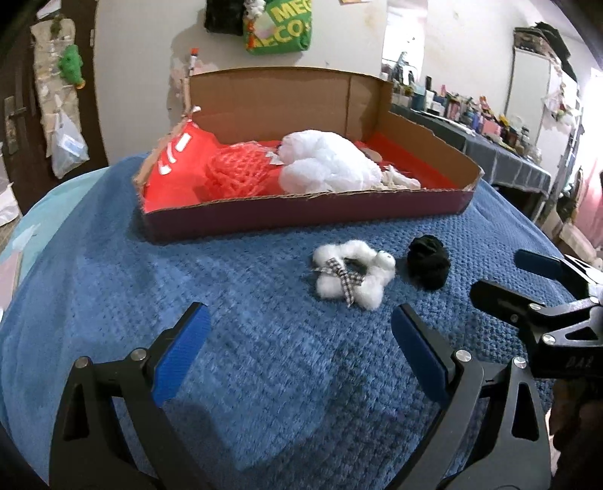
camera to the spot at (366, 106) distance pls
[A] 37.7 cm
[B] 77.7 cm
A
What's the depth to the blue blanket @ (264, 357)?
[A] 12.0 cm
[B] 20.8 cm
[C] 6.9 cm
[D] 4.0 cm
A
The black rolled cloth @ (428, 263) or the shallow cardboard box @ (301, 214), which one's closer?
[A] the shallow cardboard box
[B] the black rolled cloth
B
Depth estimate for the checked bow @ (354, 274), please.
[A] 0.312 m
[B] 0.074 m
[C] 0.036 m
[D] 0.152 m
D
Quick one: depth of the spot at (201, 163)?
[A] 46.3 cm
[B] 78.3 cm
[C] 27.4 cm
C
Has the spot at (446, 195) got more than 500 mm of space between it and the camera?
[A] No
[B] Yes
A
